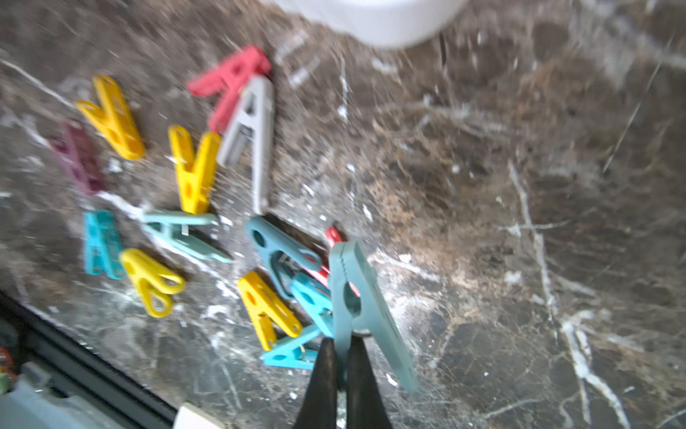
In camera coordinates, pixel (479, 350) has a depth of 15 centimeters.
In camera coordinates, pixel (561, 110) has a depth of 12 centimeters.
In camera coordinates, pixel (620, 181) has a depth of 12 centimeters.
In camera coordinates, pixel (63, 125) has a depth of 20 centimeters.
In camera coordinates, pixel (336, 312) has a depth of 8 centimeters.
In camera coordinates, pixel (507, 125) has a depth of 13 centimeters.
